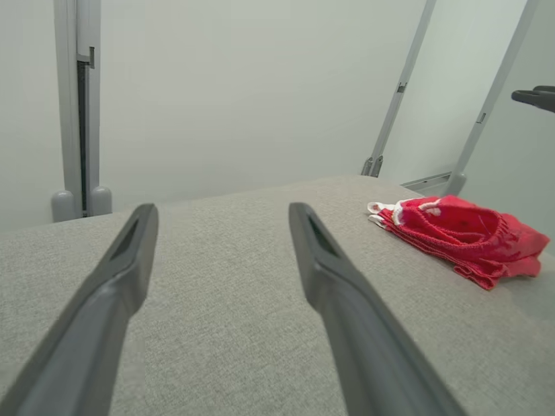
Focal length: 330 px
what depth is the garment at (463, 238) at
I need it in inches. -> 14.0 in
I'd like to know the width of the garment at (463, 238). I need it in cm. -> 7.0 cm
